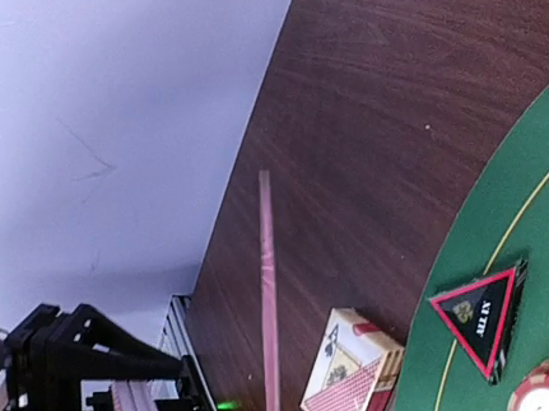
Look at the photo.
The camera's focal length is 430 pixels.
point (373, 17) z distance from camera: 13 in
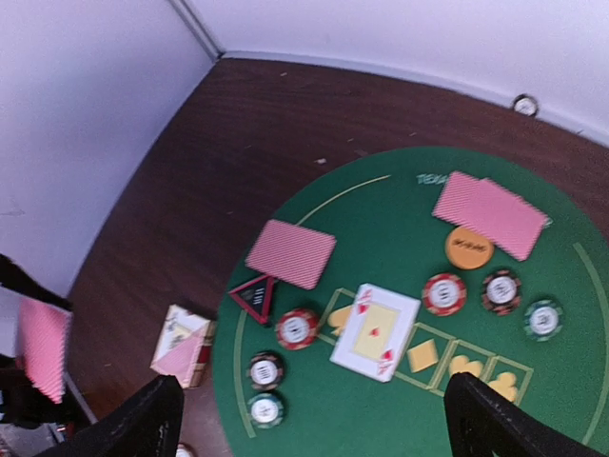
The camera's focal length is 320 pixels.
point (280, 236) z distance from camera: 15 in
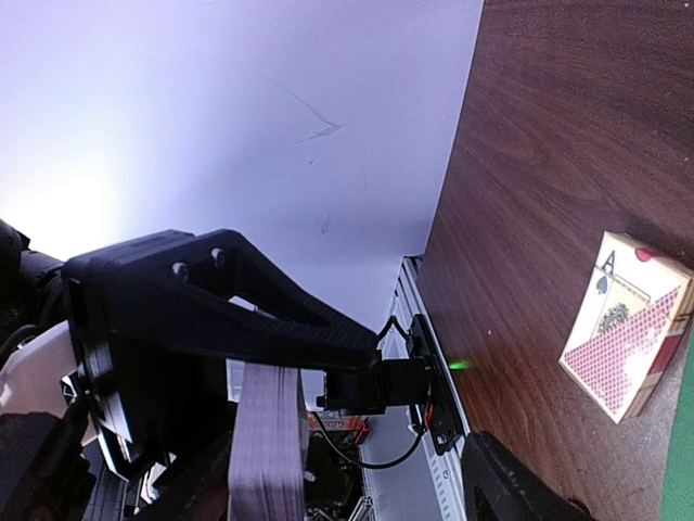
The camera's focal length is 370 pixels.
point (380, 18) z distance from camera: 15 in
